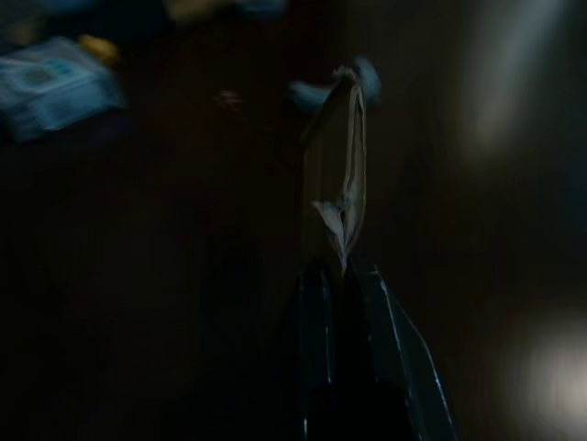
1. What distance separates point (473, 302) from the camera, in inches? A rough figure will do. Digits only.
6
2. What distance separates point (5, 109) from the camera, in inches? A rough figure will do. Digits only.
9
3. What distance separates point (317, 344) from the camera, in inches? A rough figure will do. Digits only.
3
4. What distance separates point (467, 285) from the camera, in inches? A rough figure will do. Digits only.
6
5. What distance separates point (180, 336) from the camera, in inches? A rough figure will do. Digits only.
6
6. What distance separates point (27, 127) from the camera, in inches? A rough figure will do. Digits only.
9
